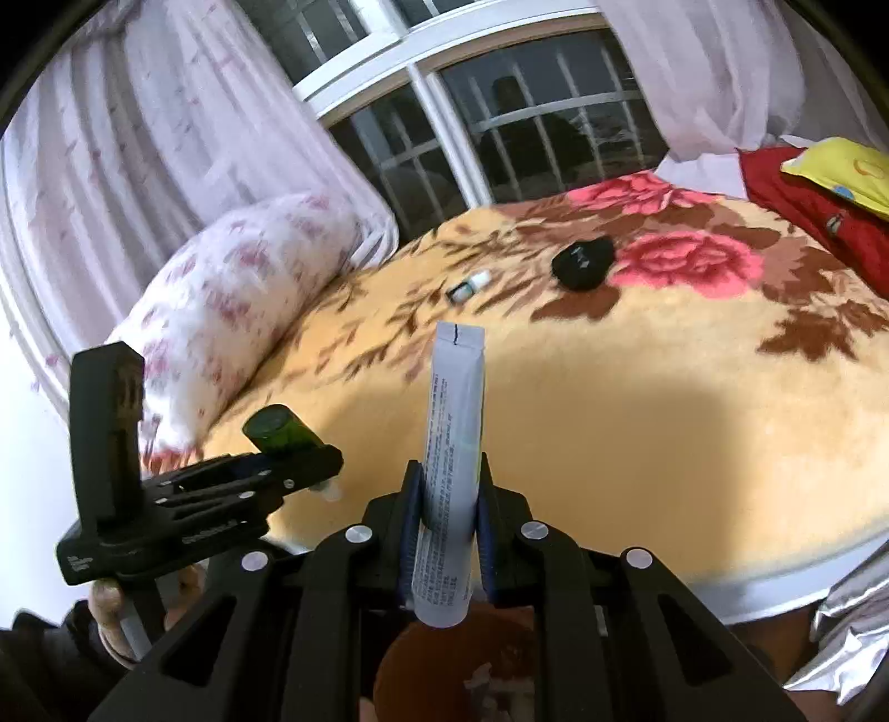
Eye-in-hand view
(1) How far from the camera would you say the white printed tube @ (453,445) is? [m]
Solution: Relative to the camera, the white printed tube @ (453,445) sits at a depth of 0.101 m.
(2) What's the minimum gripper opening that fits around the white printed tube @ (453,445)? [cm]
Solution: Width-wise, the white printed tube @ (453,445) comes in at 1.8 cm.
